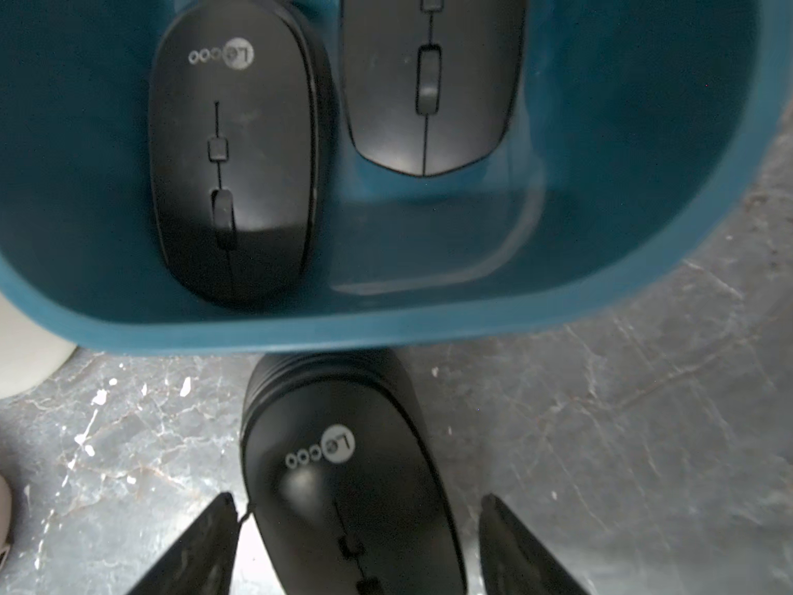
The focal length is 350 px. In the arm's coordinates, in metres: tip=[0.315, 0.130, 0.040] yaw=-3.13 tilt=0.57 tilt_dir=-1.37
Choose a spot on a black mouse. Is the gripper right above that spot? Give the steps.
Black mouse: at (340, 457)
Where the gripper would land: (364, 510)
Offset right in the picture ≈ -0.006 m
Offset up in the picture ≈ 0.015 m
Picture right, in the arm's axes = (cos(yaw), sin(yaw)) = (cos(-3.13), sin(-3.13)) = (-1.000, -0.012)
Picture up, in the arm's axes = (-sin(yaw), cos(yaw)) = (0.012, -1.000)
Move = offset right × picture right + offset up × picture up = -0.006 × (-1.000, -0.012) + 0.015 × (0.012, -1.000) = (0.006, -0.015) m
New position = tip + move = (0.315, 0.130) + (0.006, -0.015) = (0.321, 0.115) m
Length of the move = √(0.006² + (-0.015)²) = 0.016 m
Lined up (within 0.02 m)? 0.016 < 0.02, so yes
